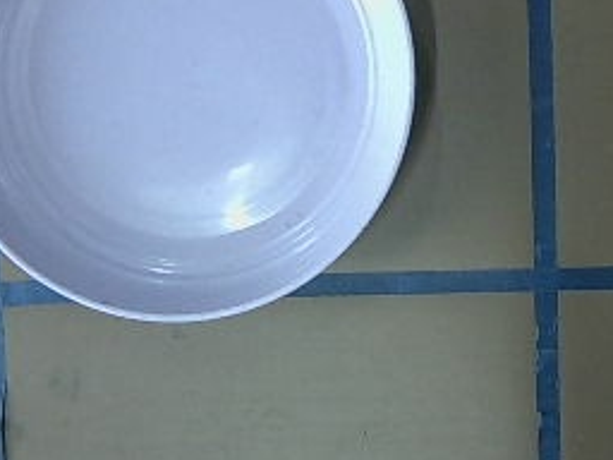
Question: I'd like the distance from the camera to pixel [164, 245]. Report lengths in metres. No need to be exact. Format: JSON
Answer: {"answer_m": 0.49}

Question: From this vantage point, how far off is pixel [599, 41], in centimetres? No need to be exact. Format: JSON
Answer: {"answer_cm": 45}

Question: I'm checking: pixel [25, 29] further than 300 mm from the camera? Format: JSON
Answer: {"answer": true}

